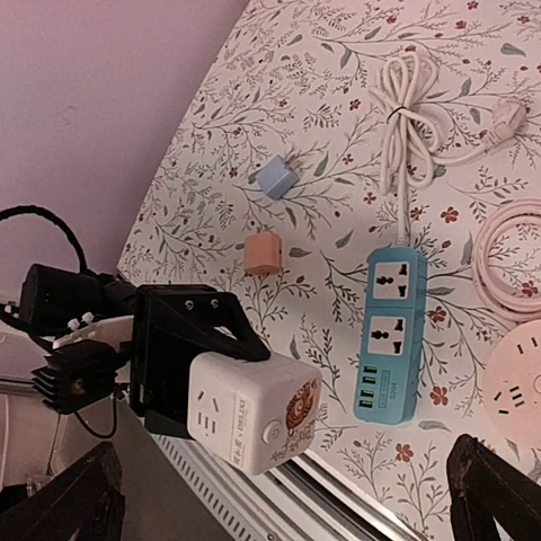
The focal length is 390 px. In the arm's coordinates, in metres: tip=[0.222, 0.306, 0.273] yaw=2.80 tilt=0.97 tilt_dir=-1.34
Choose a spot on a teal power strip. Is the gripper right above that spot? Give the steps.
Teal power strip: pixel (389, 360)
Where the gripper would land: (473, 404)
Offset right in the image ≈ -0.066 m
Offset up in the image ≈ 0.046 m
Image right, in the arm's axes = (cos(yaw), sin(yaw)) = (cos(2.80), sin(2.80)) = (-0.942, 0.335)
Image up, in the arm's axes = (-sin(yaw), cos(yaw)) = (-0.335, -0.942)
Move = offset right * image right + offset up * image up = -0.066 * (-0.942, 0.335) + 0.046 * (-0.335, -0.942) = (0.047, -0.065) m
New position = tip + move = (0.222, 0.306) + (0.047, -0.065) = (0.269, 0.241) m
Length of the move = sqrt(0.047^2 + (-0.065)^2) = 0.080 m
Lined up (within 0.02 m)? 0.080 >= 0.02, so no
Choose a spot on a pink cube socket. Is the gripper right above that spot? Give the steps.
Pink cube socket: pixel (262, 253)
Where the gripper would land: (473, 404)
Offset right in the image ≈ -0.211 m
Offset up in the image ≈ 0.183 m
Image right, in the arm's axes = (cos(yaw), sin(yaw)) = (cos(2.80), sin(2.80)) = (-0.942, 0.335)
Image up, in the arm's axes = (-sin(yaw), cos(yaw)) = (-0.335, -0.942)
Move = offset right * image right + offset up * image up = -0.211 * (-0.942, 0.335) + 0.183 * (-0.335, -0.942) = (0.137, -0.243) m
New position = tip + move = (0.222, 0.306) + (0.137, -0.243) = (0.359, 0.063) m
Length of the move = sqrt(0.137^2 + (-0.243)^2) = 0.279 m
Lined up (within 0.02 m)? 0.279 >= 0.02, so no
